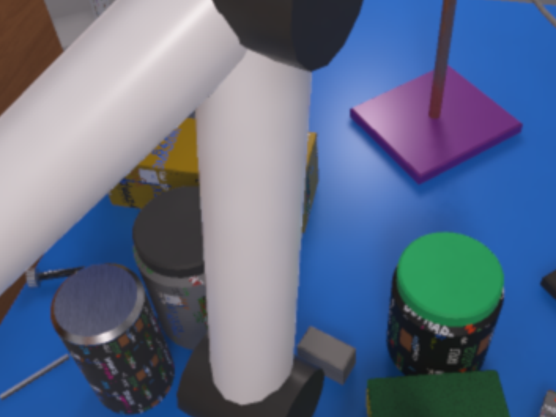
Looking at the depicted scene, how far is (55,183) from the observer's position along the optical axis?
23.1 centimetres

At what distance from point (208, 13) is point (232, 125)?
49 millimetres

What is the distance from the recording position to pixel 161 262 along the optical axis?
48.7 cm

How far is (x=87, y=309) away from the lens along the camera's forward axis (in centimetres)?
46.6

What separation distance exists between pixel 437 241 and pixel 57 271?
342 mm

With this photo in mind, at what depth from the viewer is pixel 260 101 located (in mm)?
248

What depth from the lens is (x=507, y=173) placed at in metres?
0.676

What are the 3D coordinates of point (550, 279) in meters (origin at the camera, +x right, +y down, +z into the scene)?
(0.227, 0.059, 0.580)

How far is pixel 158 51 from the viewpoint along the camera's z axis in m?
0.221

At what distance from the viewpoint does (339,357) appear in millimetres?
533

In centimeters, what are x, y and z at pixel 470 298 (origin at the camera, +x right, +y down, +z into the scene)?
(12.9, 6.0, 46.7)

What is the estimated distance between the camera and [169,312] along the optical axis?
53.1cm

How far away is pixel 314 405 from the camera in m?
0.413

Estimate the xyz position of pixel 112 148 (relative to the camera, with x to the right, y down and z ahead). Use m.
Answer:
(-0.056, -0.020, 0.232)
